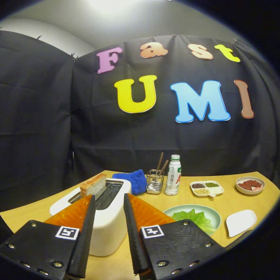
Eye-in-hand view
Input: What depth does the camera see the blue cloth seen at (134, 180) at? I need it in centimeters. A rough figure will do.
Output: approx. 55 cm
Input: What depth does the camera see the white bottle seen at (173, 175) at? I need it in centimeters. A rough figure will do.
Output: approx. 51 cm
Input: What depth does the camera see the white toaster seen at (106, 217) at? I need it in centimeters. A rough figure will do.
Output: approx. 15 cm
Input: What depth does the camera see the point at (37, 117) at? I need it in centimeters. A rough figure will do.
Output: approx. 66 cm
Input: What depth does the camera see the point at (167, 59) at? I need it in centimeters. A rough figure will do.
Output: approx. 74 cm
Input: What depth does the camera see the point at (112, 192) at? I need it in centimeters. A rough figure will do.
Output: approx. 25 cm
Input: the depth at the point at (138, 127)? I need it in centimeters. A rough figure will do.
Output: approx. 83 cm
